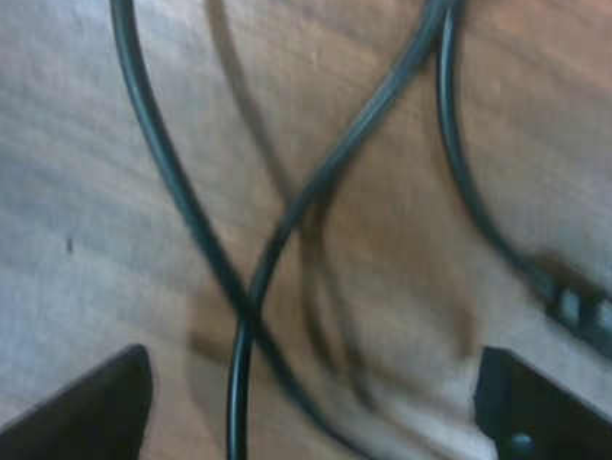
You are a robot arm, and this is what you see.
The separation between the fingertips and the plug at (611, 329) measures 0.063 meters.
